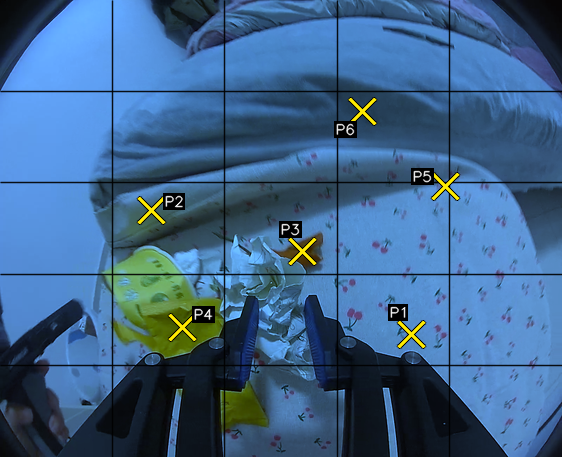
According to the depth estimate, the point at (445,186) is 174 mm from the camera.
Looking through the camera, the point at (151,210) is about 198 mm away.
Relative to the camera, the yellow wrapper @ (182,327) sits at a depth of 144 mm.
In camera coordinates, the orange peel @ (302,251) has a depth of 179 mm.
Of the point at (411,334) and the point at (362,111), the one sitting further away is the point at (362,111).
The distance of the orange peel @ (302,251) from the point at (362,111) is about 142 mm.
